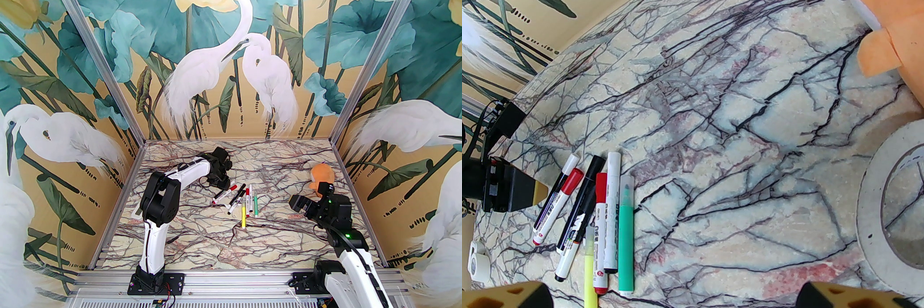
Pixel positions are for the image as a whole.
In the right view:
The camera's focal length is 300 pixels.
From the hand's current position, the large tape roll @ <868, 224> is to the right.
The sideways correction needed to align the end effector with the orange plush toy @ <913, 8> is 16 centimeters right.
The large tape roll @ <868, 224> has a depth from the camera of 15 centimeters.
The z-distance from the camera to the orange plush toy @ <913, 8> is 14 centimeters.
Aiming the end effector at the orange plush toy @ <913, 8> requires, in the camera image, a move up.
